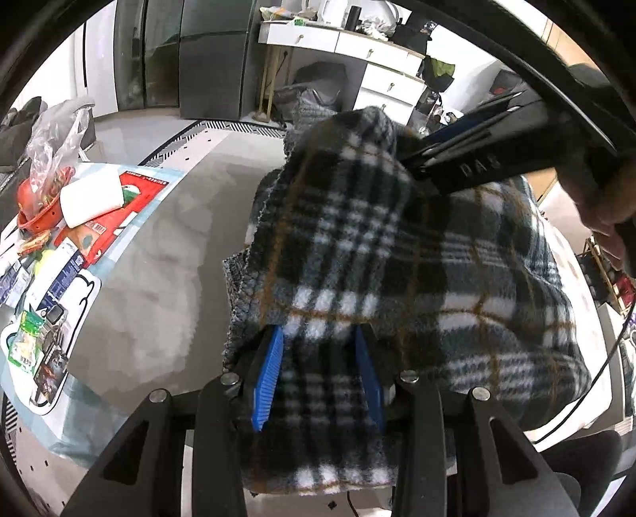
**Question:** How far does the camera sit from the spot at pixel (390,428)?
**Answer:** I'd estimate 62 millimeters.

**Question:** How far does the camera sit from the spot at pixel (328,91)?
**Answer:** I'd estimate 1218 millimeters.

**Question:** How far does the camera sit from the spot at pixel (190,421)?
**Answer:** I'd estimate 62 millimeters.

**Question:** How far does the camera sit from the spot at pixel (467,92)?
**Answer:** I'd estimate 1182 millimeters.

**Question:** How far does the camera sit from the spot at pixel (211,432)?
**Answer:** I'd estimate 51 millimeters.

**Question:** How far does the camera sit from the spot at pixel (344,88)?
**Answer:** I'd estimate 1103 millimeters.

